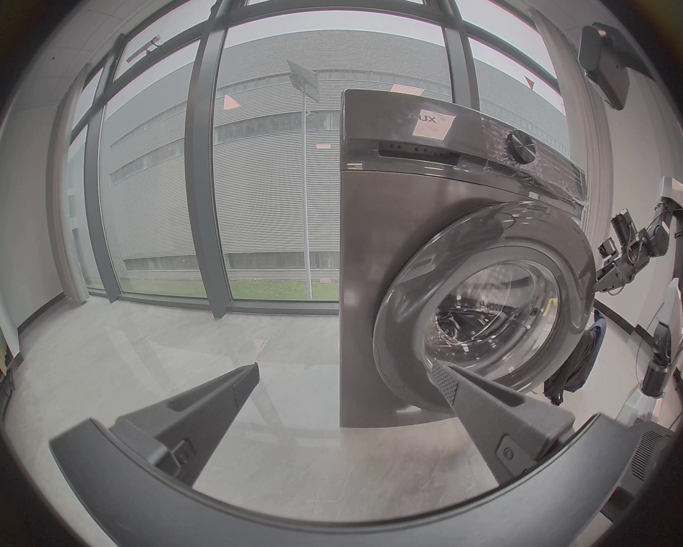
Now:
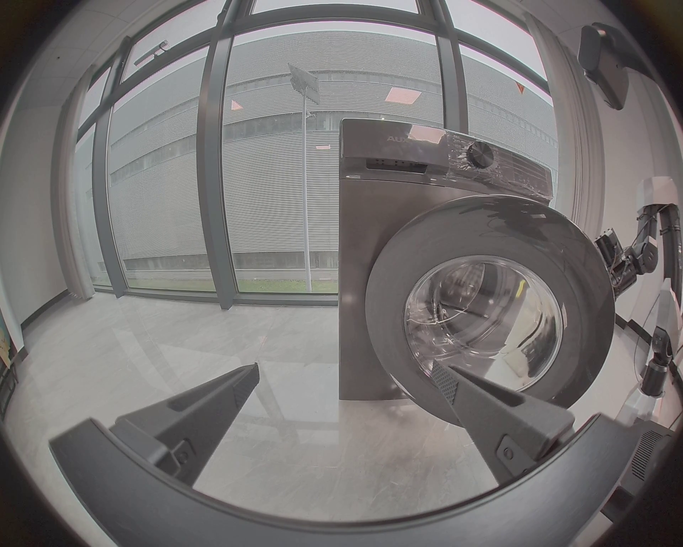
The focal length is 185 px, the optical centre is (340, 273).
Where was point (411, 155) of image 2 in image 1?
[440, 139]
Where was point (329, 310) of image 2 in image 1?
[329, 320]
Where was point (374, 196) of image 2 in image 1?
[390, 195]
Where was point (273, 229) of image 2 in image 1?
[268, 231]
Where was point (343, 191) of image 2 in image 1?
[344, 186]
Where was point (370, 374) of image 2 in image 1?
[376, 404]
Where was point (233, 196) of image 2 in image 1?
[230, 196]
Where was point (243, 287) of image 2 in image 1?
[237, 293]
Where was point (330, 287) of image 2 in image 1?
[330, 294]
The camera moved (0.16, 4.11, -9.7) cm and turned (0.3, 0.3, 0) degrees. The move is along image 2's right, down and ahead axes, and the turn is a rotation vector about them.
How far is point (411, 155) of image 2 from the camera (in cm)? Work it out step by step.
In image 1: (440, 139)
Lens distortion: too large to triangulate
Depth by eye ~ 29.6 cm
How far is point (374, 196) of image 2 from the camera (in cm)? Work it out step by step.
In image 1: (390, 195)
Lens distortion: small
Corrected for the turn = (390, 195) rotated by (-0.3, -0.3, 0) degrees = (389, 196)
Parallax in x = 389 - 374 = 15 px
Pixels from centre = 389 - 340 = 49 px
Depth = (focal length * move right - pixels from centre * move ahead) / parallax = (185 * 0.16 - 49 * (-9.7)) / 15 = (29.6 - (-475.3)) / 15 = 504.9 / 15 = 33.7 cm
